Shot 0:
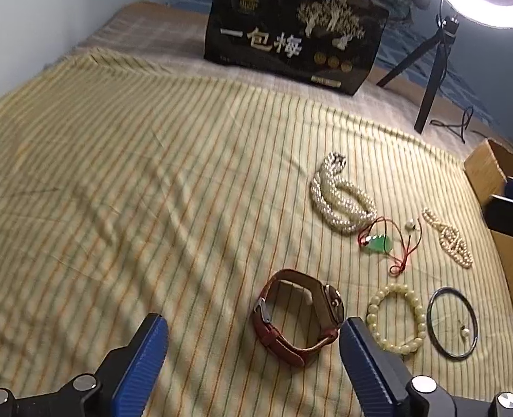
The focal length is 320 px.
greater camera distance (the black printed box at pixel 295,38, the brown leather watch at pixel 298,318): The black printed box.
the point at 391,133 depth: 39 centimeters.
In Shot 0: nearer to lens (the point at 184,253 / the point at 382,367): The point at 382,367.
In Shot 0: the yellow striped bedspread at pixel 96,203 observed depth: 22 centimeters.
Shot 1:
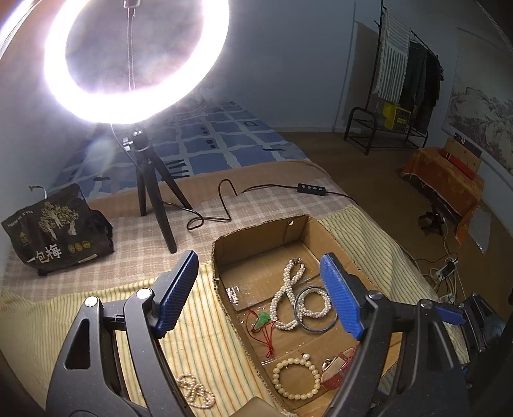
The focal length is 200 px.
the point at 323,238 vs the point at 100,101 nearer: The point at 100,101.
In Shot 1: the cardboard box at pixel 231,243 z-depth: 27 centimeters.
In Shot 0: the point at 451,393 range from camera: 19 centimeters.
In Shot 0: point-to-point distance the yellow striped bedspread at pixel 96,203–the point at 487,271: 40 centimeters.
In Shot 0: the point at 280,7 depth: 36 centimeters.
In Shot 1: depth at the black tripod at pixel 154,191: 28 centimeters.
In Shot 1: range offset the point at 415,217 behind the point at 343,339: 74 centimeters.
